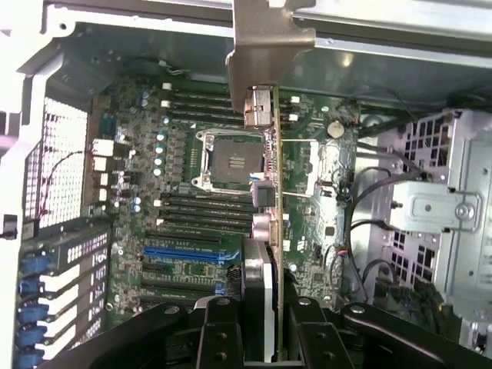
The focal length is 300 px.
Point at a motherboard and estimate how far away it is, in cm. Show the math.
Position in the image: (190, 190)
Endpoints: (105, 202), (344, 185)
Apparent size = √((344 - 105)² + (202 - 185)²) = 240 px
True size ≈ 28.6 cm
Depth = focal length · true size / apparent size = 300 · 28.6 / 240 = 35.8 cm
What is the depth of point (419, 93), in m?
0.315
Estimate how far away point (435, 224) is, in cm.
29.0
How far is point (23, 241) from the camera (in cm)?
21.7
